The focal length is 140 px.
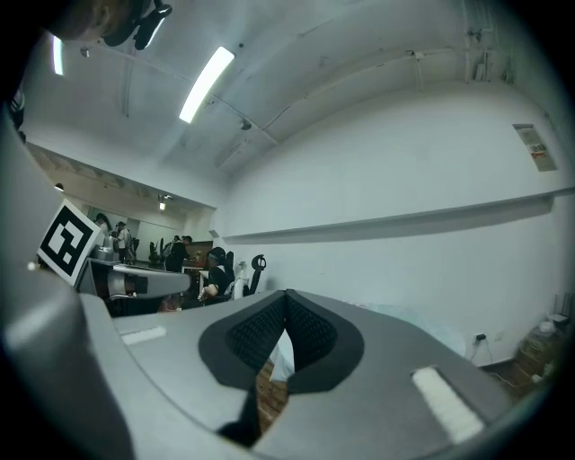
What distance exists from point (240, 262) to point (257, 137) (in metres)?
2.25

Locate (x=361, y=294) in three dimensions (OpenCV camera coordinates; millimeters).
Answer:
(688, 630, 1097)

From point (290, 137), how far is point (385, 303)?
259.1 cm

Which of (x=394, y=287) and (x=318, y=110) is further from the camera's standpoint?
(x=318, y=110)

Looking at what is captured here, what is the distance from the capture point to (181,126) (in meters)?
1.82

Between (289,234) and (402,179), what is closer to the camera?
(402,179)

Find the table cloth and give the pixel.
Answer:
(278, 359)

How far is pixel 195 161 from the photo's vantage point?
2.63 metres

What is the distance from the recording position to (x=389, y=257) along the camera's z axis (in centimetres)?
102.1

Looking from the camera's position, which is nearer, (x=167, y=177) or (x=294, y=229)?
(x=294, y=229)

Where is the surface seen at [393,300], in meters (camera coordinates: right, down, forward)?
(0.909, 0.633, 0.902)

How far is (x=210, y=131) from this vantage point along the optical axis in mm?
2090

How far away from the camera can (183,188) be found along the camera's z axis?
243.8cm

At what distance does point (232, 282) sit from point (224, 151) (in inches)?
108.02

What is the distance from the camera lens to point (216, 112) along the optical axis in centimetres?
168.9

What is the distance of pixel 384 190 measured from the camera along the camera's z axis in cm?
103.0

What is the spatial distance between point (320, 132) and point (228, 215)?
7.890ft

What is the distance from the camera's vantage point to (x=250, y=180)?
258.7 cm
